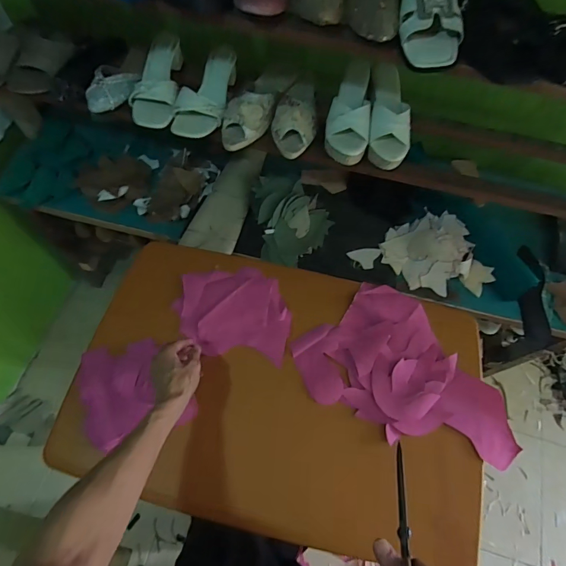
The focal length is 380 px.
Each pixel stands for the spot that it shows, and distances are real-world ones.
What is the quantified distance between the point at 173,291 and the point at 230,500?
391 millimetres

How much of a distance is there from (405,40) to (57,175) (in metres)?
0.89

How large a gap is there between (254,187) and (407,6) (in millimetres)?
479

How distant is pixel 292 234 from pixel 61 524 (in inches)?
27.99

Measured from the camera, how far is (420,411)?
2.271ft

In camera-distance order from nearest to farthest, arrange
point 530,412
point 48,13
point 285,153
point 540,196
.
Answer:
point 285,153
point 48,13
point 540,196
point 530,412

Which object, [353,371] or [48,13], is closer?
[353,371]

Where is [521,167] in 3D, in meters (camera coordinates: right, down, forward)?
(0.637, -0.308, 1.027)

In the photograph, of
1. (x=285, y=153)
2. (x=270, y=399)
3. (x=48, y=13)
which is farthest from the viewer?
(x=48, y=13)

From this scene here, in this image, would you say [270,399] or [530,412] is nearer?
[270,399]

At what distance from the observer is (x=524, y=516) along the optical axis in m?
1.25

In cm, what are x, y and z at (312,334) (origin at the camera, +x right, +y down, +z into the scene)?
(5.8, 10.2, 75.4)

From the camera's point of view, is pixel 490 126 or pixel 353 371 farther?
pixel 490 126

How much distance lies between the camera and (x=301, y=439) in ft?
2.07

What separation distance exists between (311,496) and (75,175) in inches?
37.47

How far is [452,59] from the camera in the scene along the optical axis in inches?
21.46

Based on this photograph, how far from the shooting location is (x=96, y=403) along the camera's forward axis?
64.8 cm

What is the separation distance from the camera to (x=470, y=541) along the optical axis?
24.48 inches

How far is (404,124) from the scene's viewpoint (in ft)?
2.41

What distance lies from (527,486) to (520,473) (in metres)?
0.05

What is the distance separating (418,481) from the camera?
2.215ft

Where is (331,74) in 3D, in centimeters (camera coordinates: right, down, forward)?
(10.9, -46.8, 86.4)

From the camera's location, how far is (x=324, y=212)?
97.8 cm
